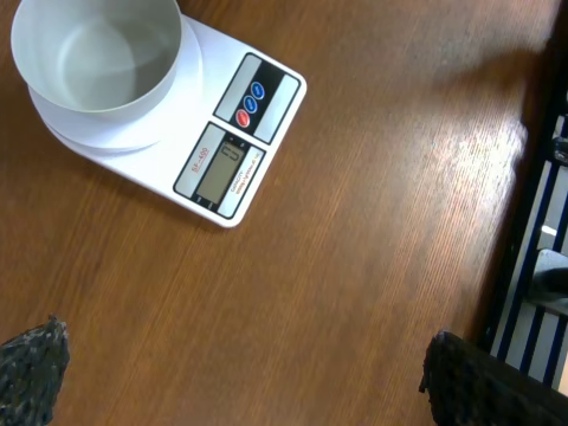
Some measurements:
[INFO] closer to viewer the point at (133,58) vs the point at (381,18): The point at (133,58).
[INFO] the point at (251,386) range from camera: 12.3 inches.
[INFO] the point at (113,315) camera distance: 12.1 inches.
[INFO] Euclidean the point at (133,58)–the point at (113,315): 8.3 inches.
